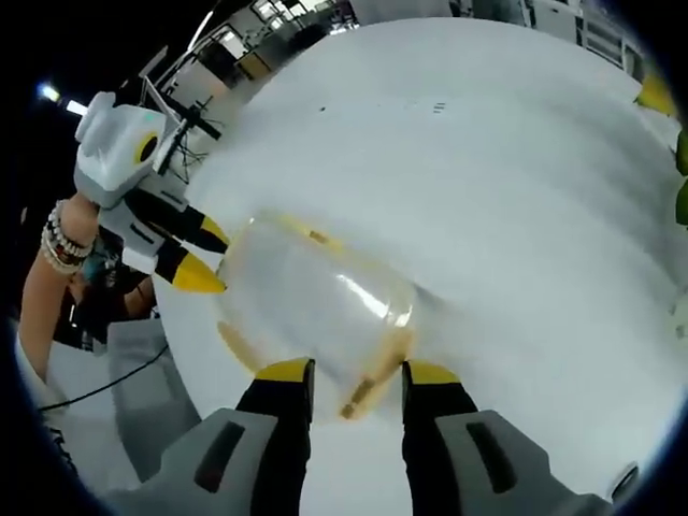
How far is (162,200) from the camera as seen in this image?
0.477 feet

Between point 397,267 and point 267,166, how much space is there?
0.30 metres

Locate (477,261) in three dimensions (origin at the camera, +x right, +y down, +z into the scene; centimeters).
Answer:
(10.4, 0.0, 16.9)

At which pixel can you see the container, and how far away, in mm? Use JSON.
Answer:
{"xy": [312, 306], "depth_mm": 181}

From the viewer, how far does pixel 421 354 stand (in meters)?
0.17

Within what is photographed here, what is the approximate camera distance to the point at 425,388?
0.254 feet

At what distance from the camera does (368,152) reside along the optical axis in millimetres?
257

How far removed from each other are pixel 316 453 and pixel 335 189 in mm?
298

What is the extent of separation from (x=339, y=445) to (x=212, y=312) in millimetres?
269

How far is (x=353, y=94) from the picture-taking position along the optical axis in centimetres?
32.2

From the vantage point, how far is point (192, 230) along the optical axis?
17.2 centimetres

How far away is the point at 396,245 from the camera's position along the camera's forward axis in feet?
0.68

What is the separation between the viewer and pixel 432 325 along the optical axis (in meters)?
0.17

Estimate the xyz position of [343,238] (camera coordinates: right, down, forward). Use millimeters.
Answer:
(-10, -24, 234)

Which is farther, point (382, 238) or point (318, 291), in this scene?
point (382, 238)

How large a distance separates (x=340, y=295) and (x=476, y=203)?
5.74 inches

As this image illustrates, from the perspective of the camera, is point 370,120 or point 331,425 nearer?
point 331,425

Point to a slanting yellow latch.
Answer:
[371, 376]

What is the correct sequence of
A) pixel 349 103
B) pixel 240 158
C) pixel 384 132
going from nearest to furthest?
pixel 384 132 < pixel 349 103 < pixel 240 158
